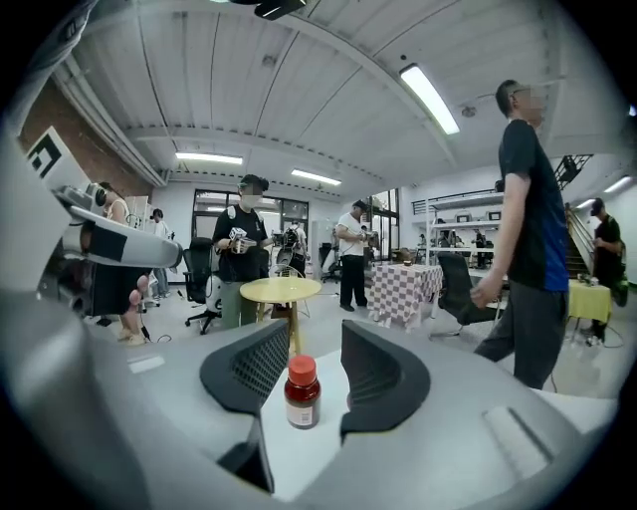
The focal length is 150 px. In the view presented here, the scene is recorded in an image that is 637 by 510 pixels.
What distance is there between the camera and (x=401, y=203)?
680.6 cm

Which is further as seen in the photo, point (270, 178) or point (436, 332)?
point (270, 178)

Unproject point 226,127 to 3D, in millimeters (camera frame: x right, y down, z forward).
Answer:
(-1472, -2035, 1865)

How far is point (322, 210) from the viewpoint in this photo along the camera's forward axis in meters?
5.378

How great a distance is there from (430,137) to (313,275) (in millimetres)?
4507

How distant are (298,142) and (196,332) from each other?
11.130ft

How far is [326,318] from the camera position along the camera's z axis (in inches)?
83.18

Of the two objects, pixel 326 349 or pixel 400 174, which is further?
pixel 400 174

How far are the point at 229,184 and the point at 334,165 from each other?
10.431 feet

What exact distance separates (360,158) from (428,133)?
4.790ft

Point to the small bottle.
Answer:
(301, 393)

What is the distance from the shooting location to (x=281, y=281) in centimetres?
126.9

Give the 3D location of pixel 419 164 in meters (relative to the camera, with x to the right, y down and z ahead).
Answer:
(2.425, -1.999, 2.814)

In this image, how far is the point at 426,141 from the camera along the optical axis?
2008 millimetres

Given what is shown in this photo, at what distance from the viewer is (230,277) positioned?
112.7 cm

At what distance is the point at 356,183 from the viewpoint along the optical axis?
14.033 feet

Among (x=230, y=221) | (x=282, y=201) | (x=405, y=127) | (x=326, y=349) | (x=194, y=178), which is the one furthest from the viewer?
(x=282, y=201)

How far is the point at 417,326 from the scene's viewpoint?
138.9 cm
